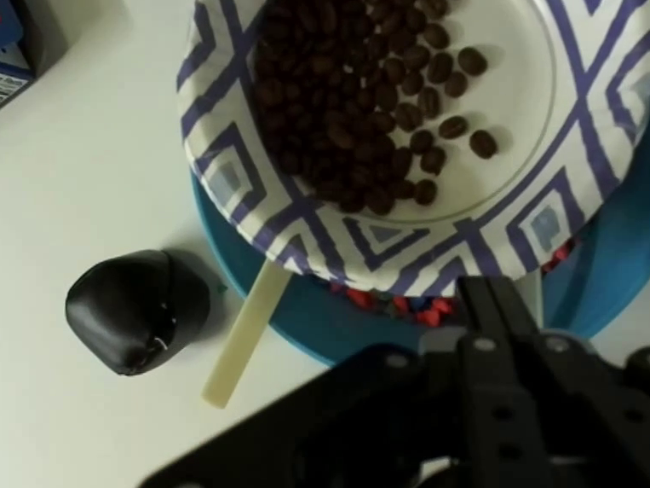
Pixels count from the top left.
I want to know how far the paper bowl at (518,85) is from the camera. (in mm) Number only.
Answer:
212
I want to know how far the point at (583,29) is from the camera. (in mm) Number only.
Answer:
193
I want to know how far the point at (388,382) is from the camera. (in mm) Number only.
Answer:
112
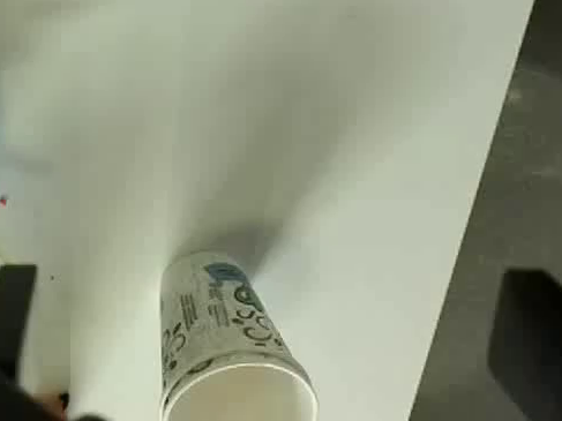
I want to know how far the cup at (225,314) is from the camera. (in mm) Number only.
Answer:
511
I want to know how far the point at (217,35) is from the camera. (in mm) Number only.
Answer:
489
I want to know how far the point at (197,312) is from the camera. (in mm) Number only.
Answer:
518
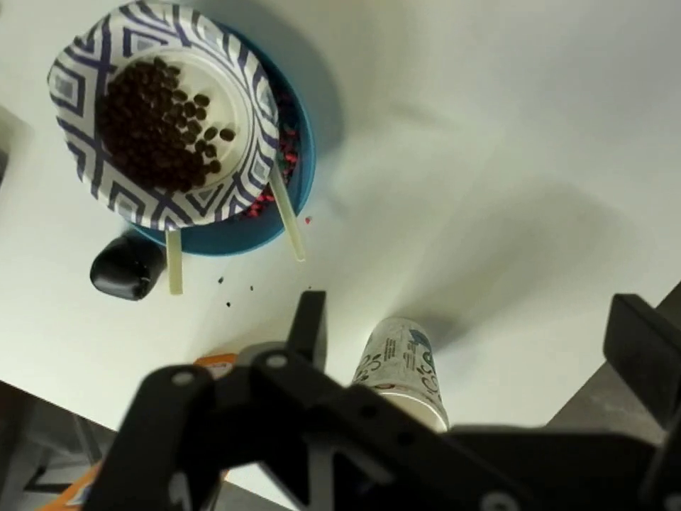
I want to know how far the blue bowl at (221,240) is from the camera. (in mm) Number only.
Answer:
425
I want to know how far the point at (635,322) is from the camera. (in mm) Number only.
Answer:
139
I want to know how far the point at (629,399) is from the camera. (in mm) Number only.
Answer:
1394
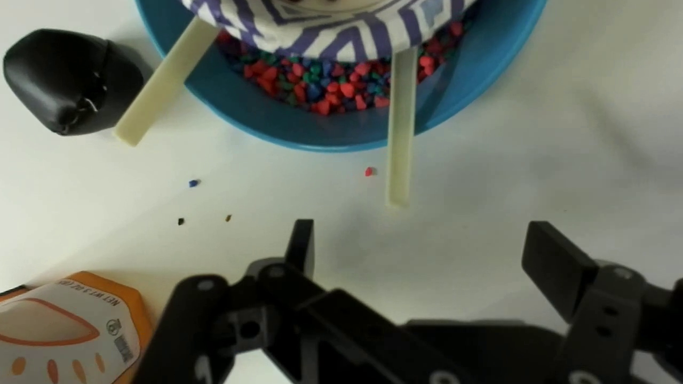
I want to know how far the patterned paper bowl at (341,39) is from the camera. (in mm) Number only.
Answer:
137
I want to know how far the point at (165,210) is from the camera. (in mm) Number only.
Answer:
249
I want to know how far the point at (454,229) is from the camera. (in mm) Number only.
Answer:
231
